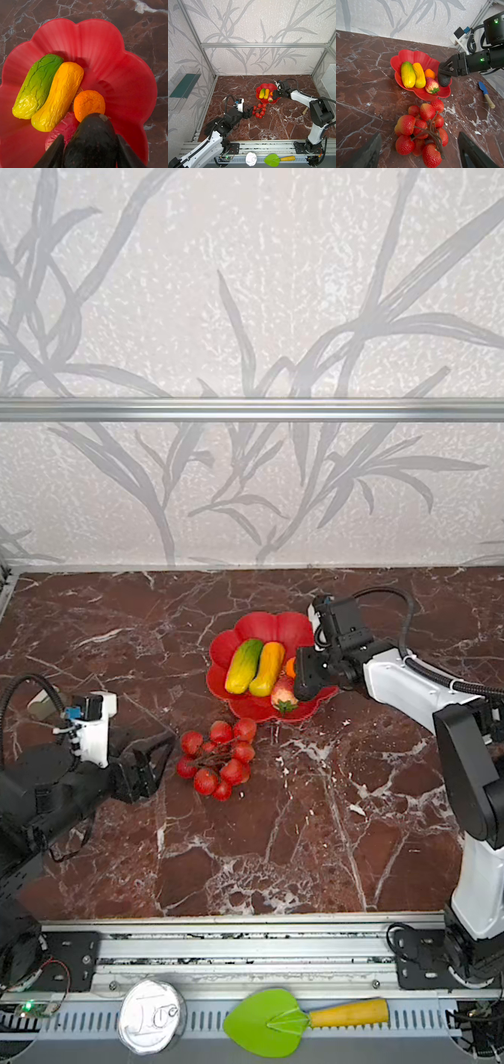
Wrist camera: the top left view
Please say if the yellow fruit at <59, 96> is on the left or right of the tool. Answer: left
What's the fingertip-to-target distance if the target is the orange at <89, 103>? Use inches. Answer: 1.8 inches
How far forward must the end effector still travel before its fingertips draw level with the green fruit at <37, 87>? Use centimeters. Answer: 7.6 centimeters
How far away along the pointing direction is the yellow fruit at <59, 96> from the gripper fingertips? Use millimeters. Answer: 60 millimeters
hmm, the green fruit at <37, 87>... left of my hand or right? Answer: left
